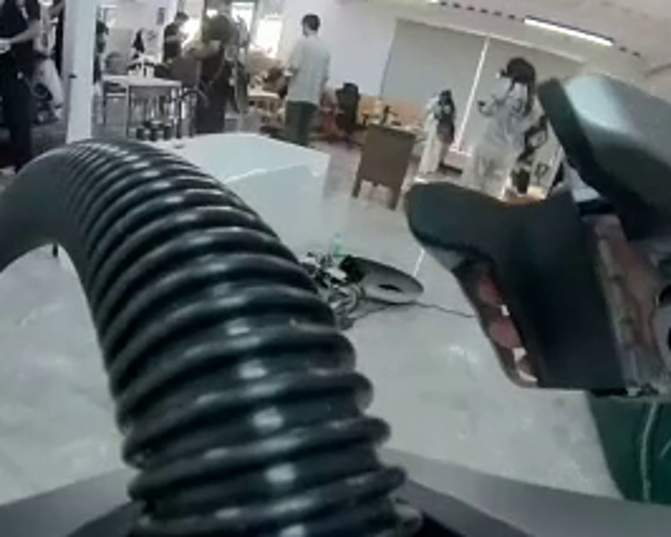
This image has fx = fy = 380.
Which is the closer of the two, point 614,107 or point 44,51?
point 614,107
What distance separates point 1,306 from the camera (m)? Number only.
1.22
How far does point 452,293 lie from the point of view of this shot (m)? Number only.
2.33
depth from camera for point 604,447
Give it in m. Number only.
1.31
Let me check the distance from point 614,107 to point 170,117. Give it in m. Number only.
4.59
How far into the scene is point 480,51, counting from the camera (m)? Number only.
5.13
